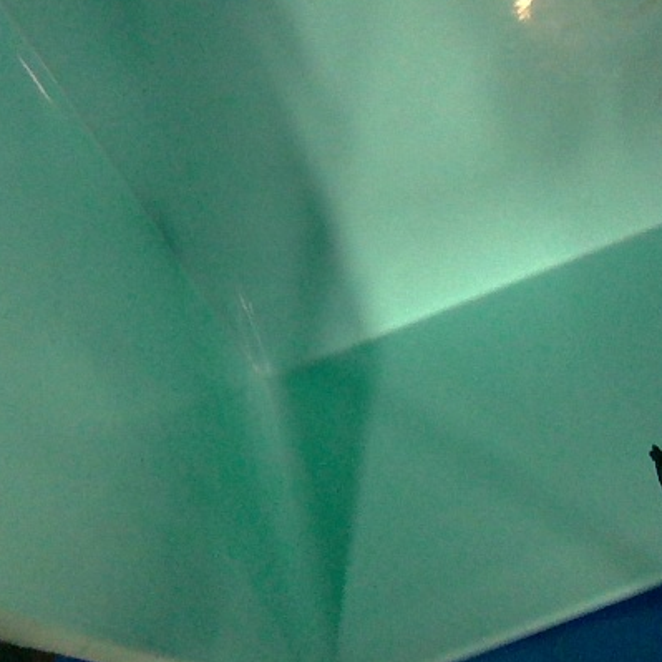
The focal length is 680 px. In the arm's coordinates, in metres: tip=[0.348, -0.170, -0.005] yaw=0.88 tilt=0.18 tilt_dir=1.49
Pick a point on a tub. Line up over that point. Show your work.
Tub: at (279, 226)
Going straight down, the gripper lands at: (303, 235)
Error right in the picture ≈ -0.007 m
Error up in the picture ≈ 0.003 m
Picture right, in the arm's axes = (cos(yaw), sin(yaw)) = (cos(0.88), sin(0.88)) = (0.637, 0.771)
Picture up, in the arm's axes = (-sin(yaw), cos(yaw)) = (-0.771, 0.637)
Move = error right × picture right + error up × picture up = -0.007 × (0.637, 0.771) + 0.003 × (-0.771, 0.637) = (-0.007, -0.003) m
New position = tip + move = (0.348, -0.170) + (-0.007, -0.003) = (0.341, -0.173) m
Length of the move = √((-0.007)² + (-0.003)²) = 0.008 m
Lined up before moving (within 0.02 m)? 0.008 < 0.02, so yes
